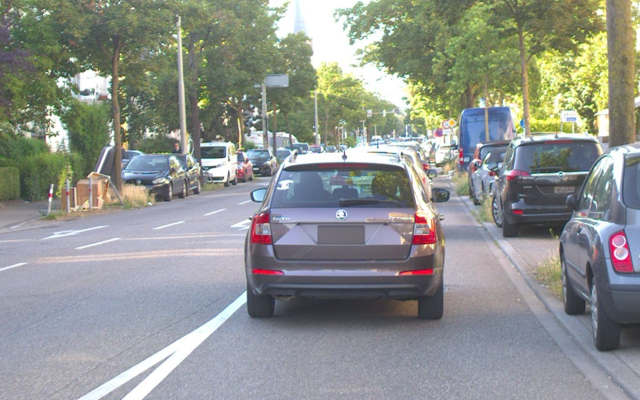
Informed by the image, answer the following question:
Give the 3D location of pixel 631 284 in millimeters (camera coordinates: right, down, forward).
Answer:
(2193, 592, 11056)

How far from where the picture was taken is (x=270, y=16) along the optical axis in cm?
6529

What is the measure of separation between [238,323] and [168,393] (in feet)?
11.9

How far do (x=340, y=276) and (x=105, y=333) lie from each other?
1970mm

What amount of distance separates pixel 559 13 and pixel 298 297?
64.6ft

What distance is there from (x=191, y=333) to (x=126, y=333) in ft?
1.77

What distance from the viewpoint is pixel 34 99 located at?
44200mm

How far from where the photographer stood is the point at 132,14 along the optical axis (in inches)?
1721

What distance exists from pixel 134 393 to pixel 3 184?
34.5 meters

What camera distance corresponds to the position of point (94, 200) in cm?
4343

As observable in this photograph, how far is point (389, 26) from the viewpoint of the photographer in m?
64.7

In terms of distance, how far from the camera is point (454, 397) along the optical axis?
9.64 m

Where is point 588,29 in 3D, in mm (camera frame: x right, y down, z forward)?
(5350, -3376, 31167)

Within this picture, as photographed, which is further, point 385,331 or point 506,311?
point 506,311

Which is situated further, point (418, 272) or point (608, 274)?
point (418, 272)

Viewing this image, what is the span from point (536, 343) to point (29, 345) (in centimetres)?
395

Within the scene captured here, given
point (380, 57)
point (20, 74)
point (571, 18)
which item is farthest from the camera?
point (380, 57)

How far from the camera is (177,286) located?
55.5 feet

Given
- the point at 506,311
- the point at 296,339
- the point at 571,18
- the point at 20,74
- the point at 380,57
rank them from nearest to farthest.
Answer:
the point at 296,339 < the point at 506,311 < the point at 571,18 < the point at 20,74 < the point at 380,57

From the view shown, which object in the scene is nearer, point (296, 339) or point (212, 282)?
point (296, 339)

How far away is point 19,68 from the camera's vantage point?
43.3m

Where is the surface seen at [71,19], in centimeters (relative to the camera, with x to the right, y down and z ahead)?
(-689, -498, 4325)

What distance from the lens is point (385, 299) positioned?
12651 mm
